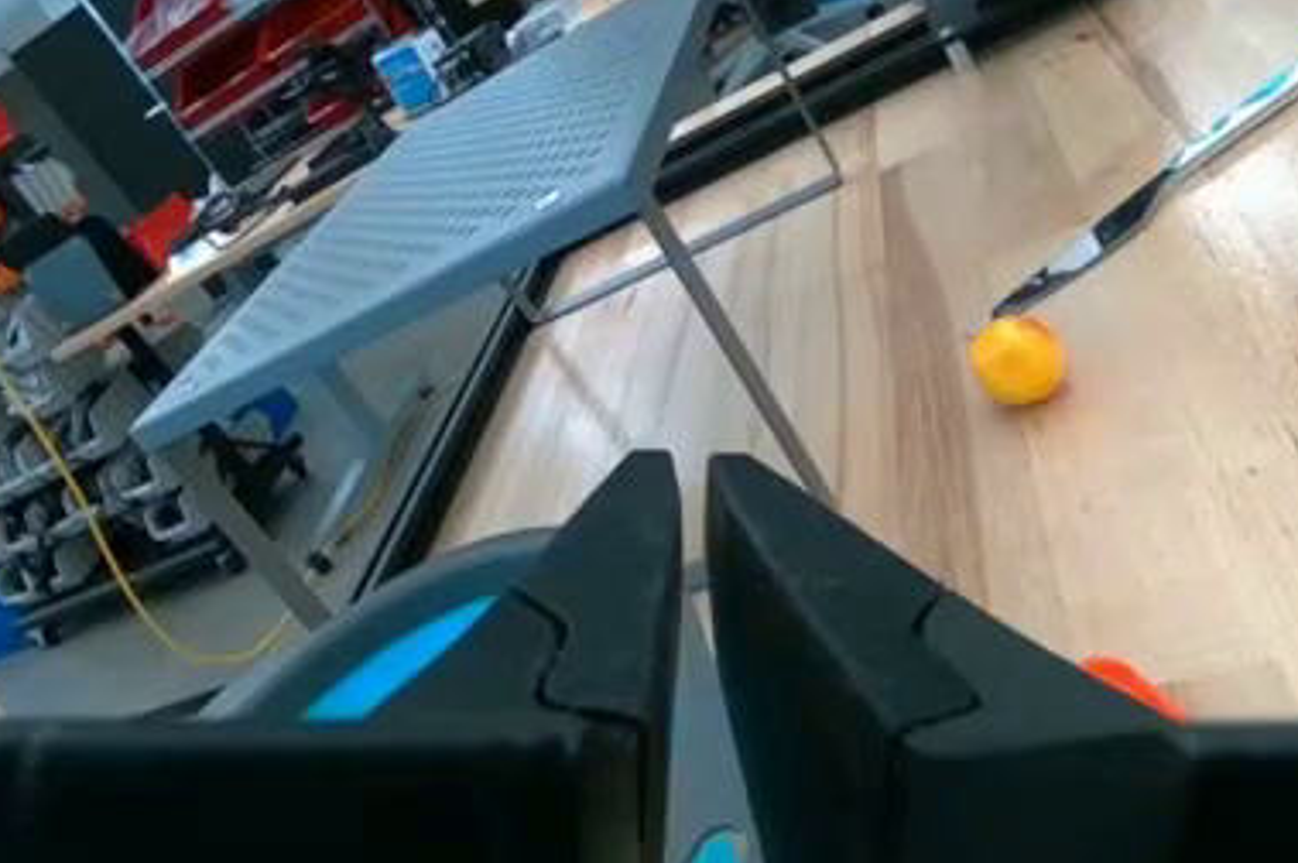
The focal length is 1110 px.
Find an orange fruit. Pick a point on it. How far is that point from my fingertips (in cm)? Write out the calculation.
Where the fingertips would meet: at (694, 513), depth ~ 11.0 cm
Orange fruit: at (1018, 361), depth ~ 37.9 cm
Ahead = object depth - fingertip depth = 37.9 - 11.0 = 26.9 cm
Right of the fingertips ~ 13.6 cm
Down from the fingertips ~ -0.5 cm
Distance = sqrt(ahead**2 + right**2 + down**2) = sqrt(26.9**2 + 13.6**2 + (-0.5)**2) = 30.1 cm
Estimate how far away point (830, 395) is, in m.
0.47
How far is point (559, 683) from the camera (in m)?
0.06
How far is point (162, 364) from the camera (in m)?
3.05
